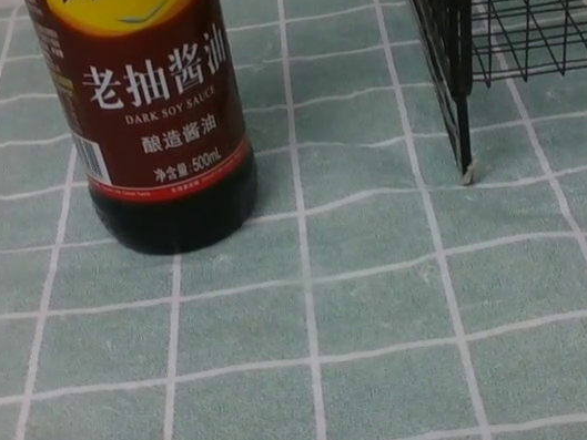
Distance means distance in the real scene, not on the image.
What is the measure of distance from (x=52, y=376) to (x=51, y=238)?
0.248 ft

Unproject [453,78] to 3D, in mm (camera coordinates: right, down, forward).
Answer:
(58, -51, 368)

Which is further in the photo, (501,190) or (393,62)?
(393,62)

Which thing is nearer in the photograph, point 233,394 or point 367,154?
point 233,394

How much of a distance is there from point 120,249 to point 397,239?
4.13 inches

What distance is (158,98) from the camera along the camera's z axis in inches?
12.93

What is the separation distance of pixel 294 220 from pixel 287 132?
6.0 cm

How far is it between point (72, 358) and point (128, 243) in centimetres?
5.6

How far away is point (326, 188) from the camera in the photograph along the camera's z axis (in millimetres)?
392

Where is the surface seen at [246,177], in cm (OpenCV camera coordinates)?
(-1.7, -1.6, 37.7)

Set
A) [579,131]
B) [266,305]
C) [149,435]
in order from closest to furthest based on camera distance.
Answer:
[149,435]
[266,305]
[579,131]

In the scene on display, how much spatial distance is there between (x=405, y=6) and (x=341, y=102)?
3.34 inches

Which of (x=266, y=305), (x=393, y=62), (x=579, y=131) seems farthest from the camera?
(x=393, y=62)

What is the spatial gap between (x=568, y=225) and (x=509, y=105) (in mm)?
80

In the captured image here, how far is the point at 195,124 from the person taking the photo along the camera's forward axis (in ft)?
1.125

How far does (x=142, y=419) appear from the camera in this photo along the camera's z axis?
12.27 inches

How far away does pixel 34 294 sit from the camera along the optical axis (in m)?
0.366

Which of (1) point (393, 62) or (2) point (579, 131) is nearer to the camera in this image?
(2) point (579, 131)

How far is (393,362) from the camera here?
12.45 inches

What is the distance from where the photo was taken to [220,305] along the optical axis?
348mm

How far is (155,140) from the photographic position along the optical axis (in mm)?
338

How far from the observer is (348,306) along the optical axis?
1.112ft

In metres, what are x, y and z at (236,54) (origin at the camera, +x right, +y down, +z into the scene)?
(-0.027, -0.078, 0.482)
